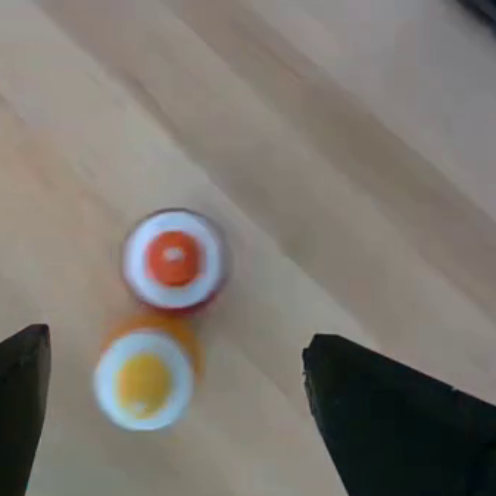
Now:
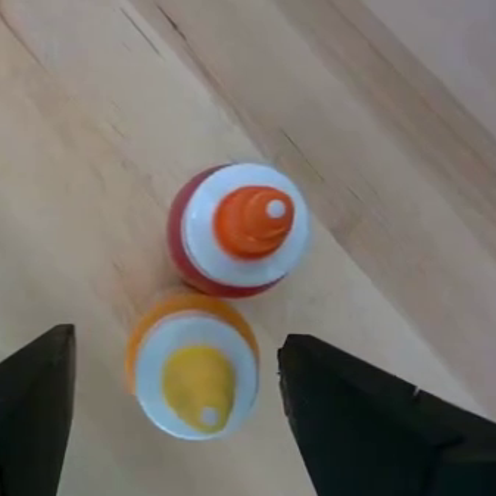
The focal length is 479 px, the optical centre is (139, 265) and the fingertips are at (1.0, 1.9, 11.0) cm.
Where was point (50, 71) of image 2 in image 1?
[31, 127]
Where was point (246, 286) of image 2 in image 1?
[178, 306]
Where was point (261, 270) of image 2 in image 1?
[187, 293]
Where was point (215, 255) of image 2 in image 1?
[150, 285]
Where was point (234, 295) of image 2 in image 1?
[175, 312]
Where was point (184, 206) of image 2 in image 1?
[128, 247]
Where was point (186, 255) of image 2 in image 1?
[130, 285]
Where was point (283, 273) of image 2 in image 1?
[207, 293]
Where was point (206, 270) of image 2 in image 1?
[147, 295]
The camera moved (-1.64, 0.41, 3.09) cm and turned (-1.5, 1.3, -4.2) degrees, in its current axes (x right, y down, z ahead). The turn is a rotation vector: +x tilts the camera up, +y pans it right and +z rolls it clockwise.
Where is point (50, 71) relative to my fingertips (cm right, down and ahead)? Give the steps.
Same point in image 1: (31, 127)
Lens distortion: small
Corrected for the turn = (31, 127) rotated by (1.5, -1.3, 4.2) degrees = (30, 104)
Parallax in y = 104 − 71 = 33 px
Pixels from centre = 104 − 265 = -161 px
Depth = (focal length × move down − pixels from centre × move ahead) ÷ parallax = (479 × 0.41 − (-161) × 3.09) ÷ 33 = (196.39 − (-497.49)) ÷ 33 = 693.88 ÷ 33 = 21.0 cm
Right of the camera = (x − centre x) × depth ÷ focal length = (50 − 139) × 21.0 ÷ 479 = -3.9 cm
Down from the camera = (y − centre y) × depth ÷ focal length = (71 − 265) × 21.0 ÷ 479 = -8.5 cm
From the fingertips = (right, down, depth) − fingertips = (-3.9, -8.5, 21.0) − (1.0, 1.9, 11.0) = (-4.9, -10.4, 10.0) cm
Between the fingers? no
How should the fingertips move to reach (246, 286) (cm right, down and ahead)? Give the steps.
Same point in image 1: (178, 306)
Lens distortion: small
Corrected for the turn = (178, 306) rotated by (1.5, -1.3, 4.2) degrees = (164, 296)
Parallax in x = 164 − 246 = -82 px
Pixels from centre = 164 − 139 = 25 px
Depth = (focal length × move right − pixels from centre × move ahead) ÷ parallax = (479 × (-1.64) − 25 × 3.09) ÷ (-82) = (-785.56 − 77.25) ÷ (-82) = -862.81 ÷ (-82) = 10.5 cm
Right of the camera = (x − centre x) × depth ÷ focal length = (246 − 139) × 10.5 ÷ 479 = 2.3 cm
Down from the camera = (y − centre y) × depth ÷ focal length = (286 − 265) × 10.5 ÷ 479 = 0.5 cm
From the fingertips = (right, down, depth) − fingertips = (2.3, 0.5, 10.5) − (1.0, 1.9, 11.0) = (1.3, -1.4, -0.5) cm
Between the fingers? maybe
